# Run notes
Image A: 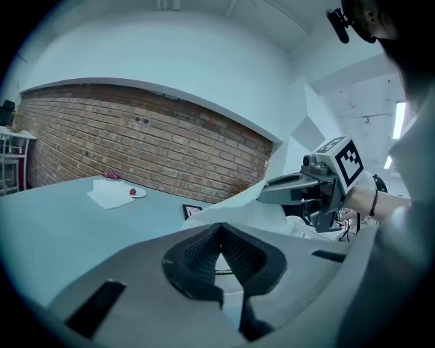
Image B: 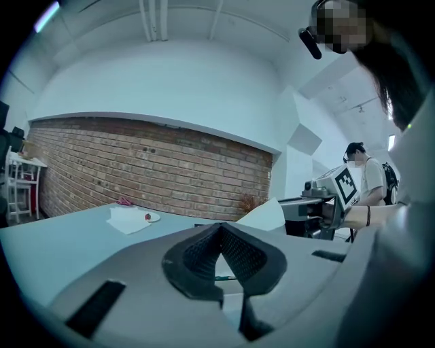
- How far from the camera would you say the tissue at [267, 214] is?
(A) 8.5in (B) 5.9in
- B
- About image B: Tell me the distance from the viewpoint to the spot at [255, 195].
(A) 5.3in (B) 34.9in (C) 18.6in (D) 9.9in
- B
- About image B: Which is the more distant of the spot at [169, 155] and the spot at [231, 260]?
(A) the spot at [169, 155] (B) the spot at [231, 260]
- A
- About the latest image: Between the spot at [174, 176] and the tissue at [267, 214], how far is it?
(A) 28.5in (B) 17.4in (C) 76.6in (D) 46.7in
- A
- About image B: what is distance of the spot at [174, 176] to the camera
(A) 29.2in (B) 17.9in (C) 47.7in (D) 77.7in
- A
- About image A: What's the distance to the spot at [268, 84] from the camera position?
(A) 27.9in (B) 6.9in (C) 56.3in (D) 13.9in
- A
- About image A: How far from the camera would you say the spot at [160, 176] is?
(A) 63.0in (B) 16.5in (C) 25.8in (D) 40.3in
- C
